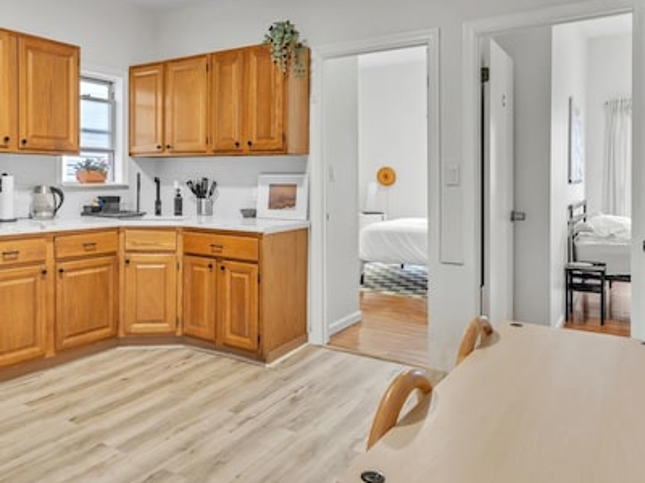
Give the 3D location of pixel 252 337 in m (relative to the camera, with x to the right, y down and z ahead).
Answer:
(-0.47, 0.64, 3.98)

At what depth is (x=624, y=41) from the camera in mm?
7519

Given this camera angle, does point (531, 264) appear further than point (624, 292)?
No

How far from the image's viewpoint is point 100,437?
2.69 m

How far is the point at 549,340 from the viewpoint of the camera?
5.61ft

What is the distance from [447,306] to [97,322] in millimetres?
2346

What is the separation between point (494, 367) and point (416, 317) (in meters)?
4.02

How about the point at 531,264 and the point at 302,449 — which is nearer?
the point at 302,449

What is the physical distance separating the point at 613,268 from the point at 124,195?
14.0 ft

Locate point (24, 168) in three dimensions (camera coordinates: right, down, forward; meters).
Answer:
(-2.13, -0.53, 4.13)

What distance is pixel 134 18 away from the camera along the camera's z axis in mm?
4939

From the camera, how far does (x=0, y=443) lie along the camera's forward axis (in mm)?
2572

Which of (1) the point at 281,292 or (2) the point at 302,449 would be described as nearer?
(2) the point at 302,449

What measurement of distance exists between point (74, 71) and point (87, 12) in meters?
0.70

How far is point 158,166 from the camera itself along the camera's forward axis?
17.0ft

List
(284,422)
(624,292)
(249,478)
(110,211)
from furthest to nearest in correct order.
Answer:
1. (624,292)
2. (110,211)
3. (284,422)
4. (249,478)

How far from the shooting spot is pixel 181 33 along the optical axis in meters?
4.99

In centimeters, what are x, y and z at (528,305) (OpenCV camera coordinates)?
(156, 49, 479)

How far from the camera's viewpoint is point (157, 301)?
422cm

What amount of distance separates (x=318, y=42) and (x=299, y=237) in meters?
1.38

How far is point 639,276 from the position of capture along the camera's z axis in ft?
11.1

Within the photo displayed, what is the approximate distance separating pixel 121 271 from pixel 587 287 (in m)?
4.03

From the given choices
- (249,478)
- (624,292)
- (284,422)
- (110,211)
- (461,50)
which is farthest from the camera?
(624,292)
